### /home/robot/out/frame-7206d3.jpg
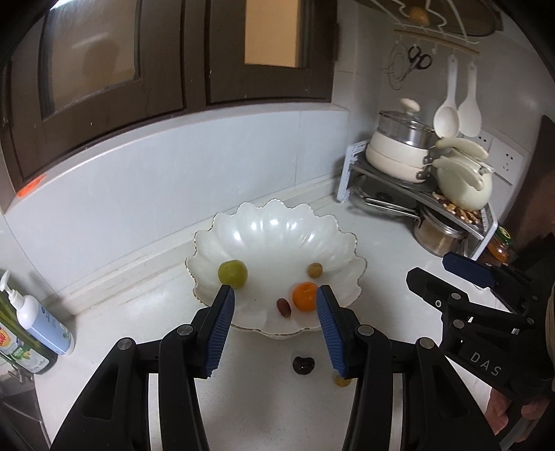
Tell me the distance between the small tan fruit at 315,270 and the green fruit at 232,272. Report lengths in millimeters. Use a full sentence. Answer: A straight line from the small tan fruit at 315,270 to the green fruit at 232,272 would be 140 millimetres long.
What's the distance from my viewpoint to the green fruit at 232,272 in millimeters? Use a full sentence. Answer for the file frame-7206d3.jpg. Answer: The camera depth at the green fruit at 232,272 is 325 millimetres.
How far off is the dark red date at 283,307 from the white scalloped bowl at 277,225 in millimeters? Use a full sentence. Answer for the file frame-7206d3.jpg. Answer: The distance separating the white scalloped bowl at 277,225 and the dark red date at 283,307 is roughly 181 millimetres.
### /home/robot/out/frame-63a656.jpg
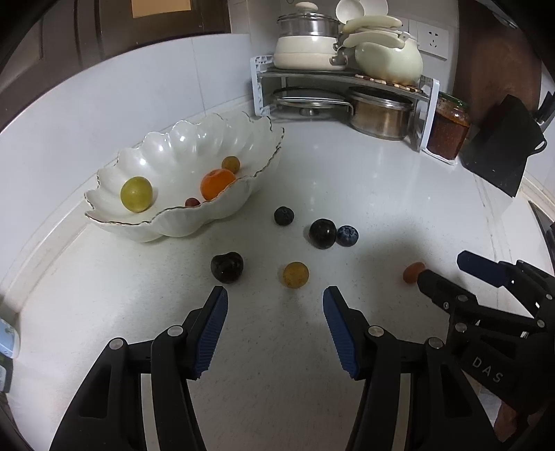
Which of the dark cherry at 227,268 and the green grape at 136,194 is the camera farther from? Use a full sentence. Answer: As for the dark cherry at 227,268 and the green grape at 136,194, the farther away is the green grape.
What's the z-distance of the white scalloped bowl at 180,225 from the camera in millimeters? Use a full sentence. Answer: The distance between the lens and the white scalloped bowl at 180,225 is 180 millimetres.
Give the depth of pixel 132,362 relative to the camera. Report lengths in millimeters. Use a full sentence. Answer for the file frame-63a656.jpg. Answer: Looking through the camera, pixel 132,362 is about 57 millimetres away.
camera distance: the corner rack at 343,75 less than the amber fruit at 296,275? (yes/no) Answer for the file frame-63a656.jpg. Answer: no
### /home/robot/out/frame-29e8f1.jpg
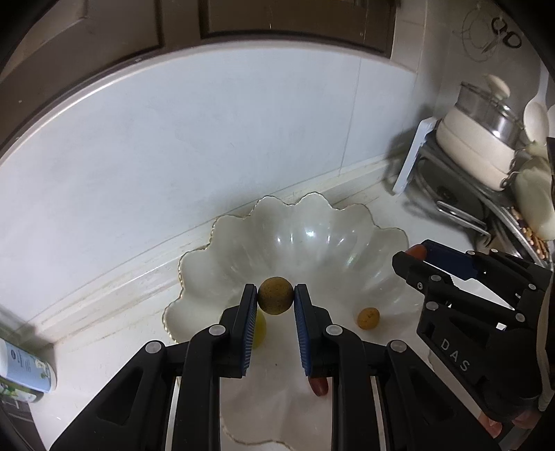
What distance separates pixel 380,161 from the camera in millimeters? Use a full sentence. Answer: The z-distance from the camera to pixel 380,161 is 375 millimetres.
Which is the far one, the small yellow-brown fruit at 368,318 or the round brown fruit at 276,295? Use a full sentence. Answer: Comparing how far the small yellow-brown fruit at 368,318 and the round brown fruit at 276,295 are from the camera, the farther is the small yellow-brown fruit.
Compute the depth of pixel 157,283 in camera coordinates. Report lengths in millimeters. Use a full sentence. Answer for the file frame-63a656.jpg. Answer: The image puts pixel 157,283 at a depth of 193 millimetres.
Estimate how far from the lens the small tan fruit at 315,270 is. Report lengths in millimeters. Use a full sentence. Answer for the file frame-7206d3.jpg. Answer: Seen from the camera, the small tan fruit at 315,270 lies at a depth of 361 millimetres.
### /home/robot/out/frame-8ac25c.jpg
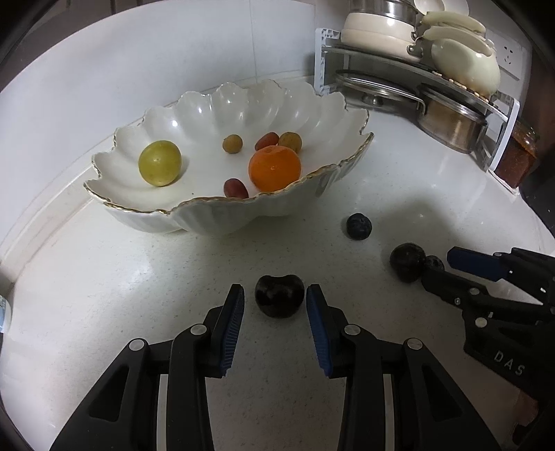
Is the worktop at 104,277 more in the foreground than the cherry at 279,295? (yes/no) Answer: no
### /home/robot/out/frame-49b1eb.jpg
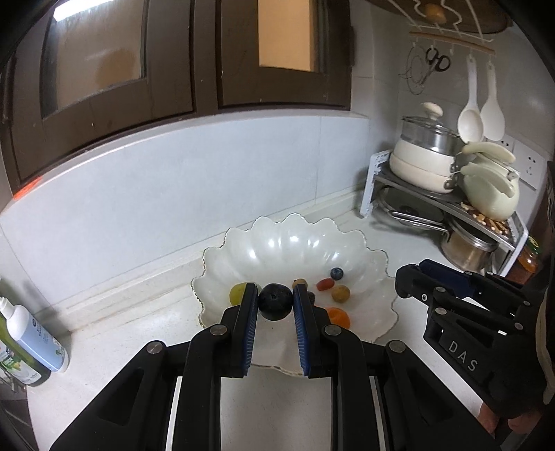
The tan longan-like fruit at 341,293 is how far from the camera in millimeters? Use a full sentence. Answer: The camera is separated from the tan longan-like fruit at 341,293 by 301 millimetres.
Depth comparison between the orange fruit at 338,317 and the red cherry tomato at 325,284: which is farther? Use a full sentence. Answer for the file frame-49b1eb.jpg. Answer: Between the orange fruit at 338,317 and the red cherry tomato at 325,284, the greater distance from the camera belongs to the red cherry tomato.
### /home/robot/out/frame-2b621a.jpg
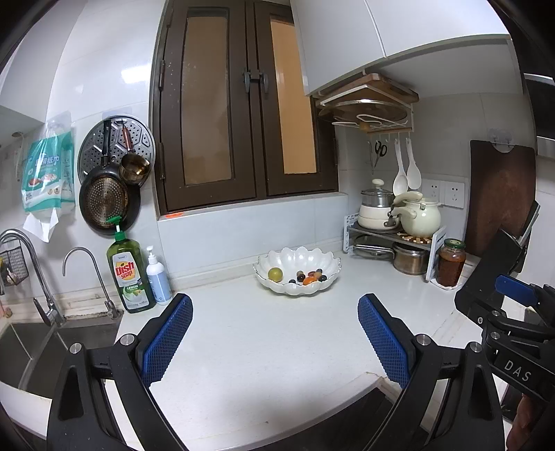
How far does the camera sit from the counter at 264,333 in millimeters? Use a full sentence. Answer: The counter at 264,333 sits 470 millimetres from the camera.
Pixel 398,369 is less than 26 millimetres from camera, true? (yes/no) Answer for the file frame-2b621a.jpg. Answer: no
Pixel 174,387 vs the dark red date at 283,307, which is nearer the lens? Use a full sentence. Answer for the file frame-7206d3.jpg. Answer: Of pixel 174,387 and the dark red date at 283,307, the camera is closer to pixel 174,387.
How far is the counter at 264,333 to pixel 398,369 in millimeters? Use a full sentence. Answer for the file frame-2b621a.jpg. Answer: Measured point to point, the counter at 264,333 and pixel 398,369 are 452 millimetres apart.
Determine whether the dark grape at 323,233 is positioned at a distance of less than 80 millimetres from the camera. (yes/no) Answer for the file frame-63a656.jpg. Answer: no
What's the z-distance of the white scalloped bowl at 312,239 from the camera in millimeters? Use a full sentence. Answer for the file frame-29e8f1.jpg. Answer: The depth of the white scalloped bowl at 312,239 is 277 millimetres.
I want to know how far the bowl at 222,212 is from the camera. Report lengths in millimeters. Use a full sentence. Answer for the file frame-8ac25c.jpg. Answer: Looking through the camera, the bowl at 222,212 is about 106 millimetres away.
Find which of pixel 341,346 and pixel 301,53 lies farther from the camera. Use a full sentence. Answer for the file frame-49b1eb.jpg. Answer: When pixel 341,346 and pixel 301,53 are compared by camera distance, the farther is pixel 301,53.
